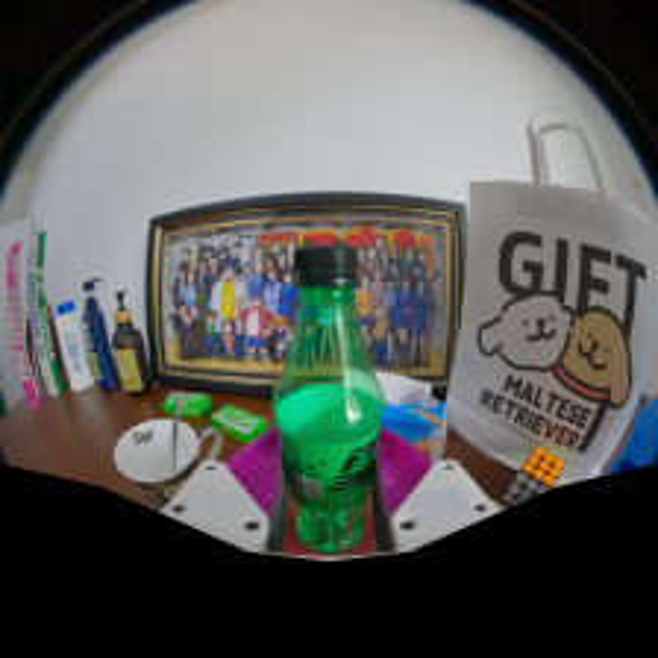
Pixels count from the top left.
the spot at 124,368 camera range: 37 cm
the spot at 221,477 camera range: 9 cm
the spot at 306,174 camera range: 43 cm
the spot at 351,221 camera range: 41 cm
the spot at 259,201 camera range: 39 cm
